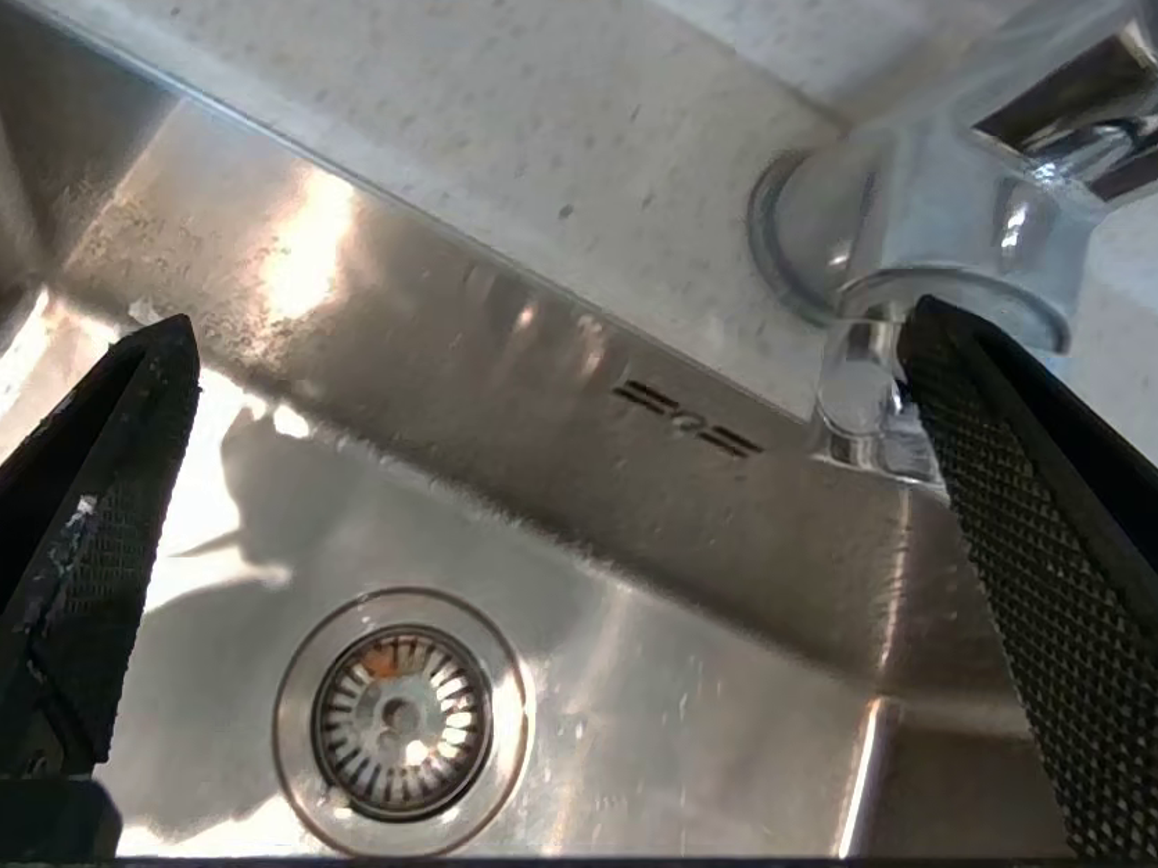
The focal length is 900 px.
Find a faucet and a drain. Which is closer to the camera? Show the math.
Faucet: at (1143, 79), depth ≈ 18.2 cm
Drain: at (404, 720), depth ≈ 42.5 cm
Comparison: 18.2 < 42.5
Closer to the camera: faucet
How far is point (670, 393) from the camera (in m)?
0.286
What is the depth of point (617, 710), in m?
0.455
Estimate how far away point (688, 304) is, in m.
0.256
